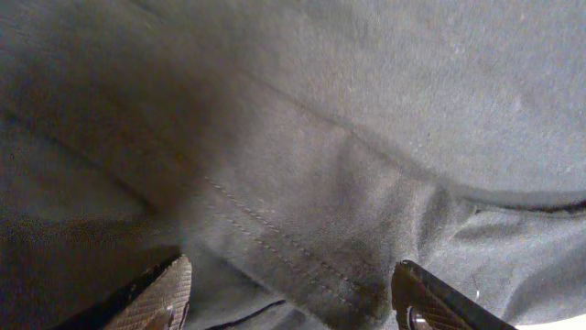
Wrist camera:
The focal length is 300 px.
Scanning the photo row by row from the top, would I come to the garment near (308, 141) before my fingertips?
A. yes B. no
A

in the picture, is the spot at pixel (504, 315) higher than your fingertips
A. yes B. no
B

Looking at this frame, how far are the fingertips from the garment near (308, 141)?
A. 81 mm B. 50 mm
B

